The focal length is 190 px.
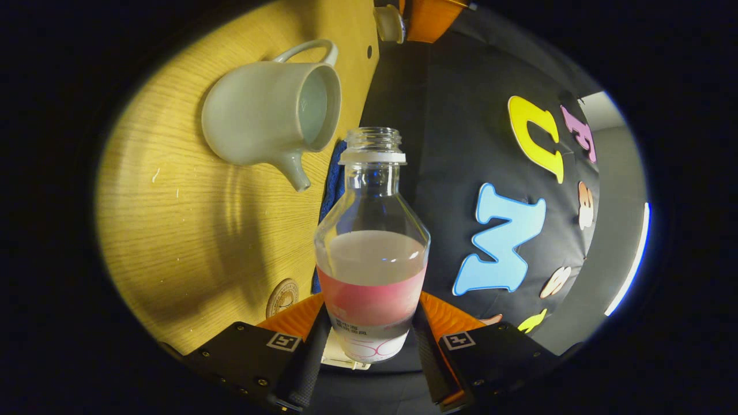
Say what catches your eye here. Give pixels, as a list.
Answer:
- desk [172, 230]
- water bottle [371, 260]
- lid [389, 22]
- open teapot [259, 115]

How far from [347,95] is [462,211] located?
1.419ft

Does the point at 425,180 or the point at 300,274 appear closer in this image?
the point at 300,274

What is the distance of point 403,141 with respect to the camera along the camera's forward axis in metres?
0.444

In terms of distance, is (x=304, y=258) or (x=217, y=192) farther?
(x=304, y=258)

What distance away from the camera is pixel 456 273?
48.8cm

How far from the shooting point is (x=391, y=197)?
3.09 inches

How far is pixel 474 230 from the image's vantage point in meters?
0.459

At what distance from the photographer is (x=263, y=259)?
18.4 cm

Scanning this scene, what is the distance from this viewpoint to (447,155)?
430 mm

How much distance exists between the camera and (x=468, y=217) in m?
0.454

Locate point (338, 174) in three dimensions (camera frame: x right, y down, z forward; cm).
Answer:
(-6.2, -8.1, 33.1)

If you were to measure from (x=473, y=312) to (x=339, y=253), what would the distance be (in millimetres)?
724

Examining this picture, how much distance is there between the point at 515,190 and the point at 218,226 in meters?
0.648

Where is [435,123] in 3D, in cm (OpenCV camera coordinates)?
(17.4, -27.5, 42.2)

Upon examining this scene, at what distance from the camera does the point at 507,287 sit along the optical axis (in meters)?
0.481

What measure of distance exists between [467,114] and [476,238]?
41.5 cm

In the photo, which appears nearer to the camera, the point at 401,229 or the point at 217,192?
the point at 401,229
